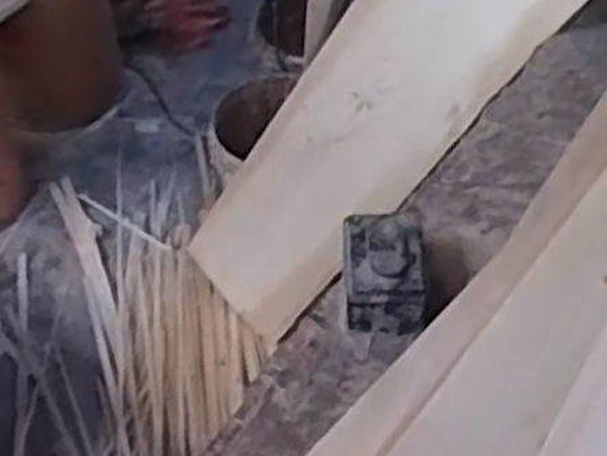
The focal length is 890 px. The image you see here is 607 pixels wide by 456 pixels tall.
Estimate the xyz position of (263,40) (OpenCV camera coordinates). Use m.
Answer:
(-0.078, -0.397, 1.931)

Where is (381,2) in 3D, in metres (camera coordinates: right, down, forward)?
(0.125, -0.346, 1.378)

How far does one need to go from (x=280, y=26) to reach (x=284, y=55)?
59 mm

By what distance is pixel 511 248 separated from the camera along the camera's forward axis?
78.7 centimetres

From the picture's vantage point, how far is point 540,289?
2.268 feet

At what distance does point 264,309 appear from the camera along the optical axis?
1.741 meters

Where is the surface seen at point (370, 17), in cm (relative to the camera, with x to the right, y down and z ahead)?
(11.0, -32.8, 140.1)

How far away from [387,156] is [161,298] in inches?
25.26

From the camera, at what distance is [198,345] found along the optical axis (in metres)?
1.771

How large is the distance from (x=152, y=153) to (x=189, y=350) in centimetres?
74.4

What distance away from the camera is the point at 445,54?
1.327 meters

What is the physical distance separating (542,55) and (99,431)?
1.050 metres

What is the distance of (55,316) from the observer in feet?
6.209

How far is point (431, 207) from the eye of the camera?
0.932 m

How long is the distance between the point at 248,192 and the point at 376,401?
1006mm

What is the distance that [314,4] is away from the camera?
1528mm

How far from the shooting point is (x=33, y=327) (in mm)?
1877

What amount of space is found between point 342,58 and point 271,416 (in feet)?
2.647
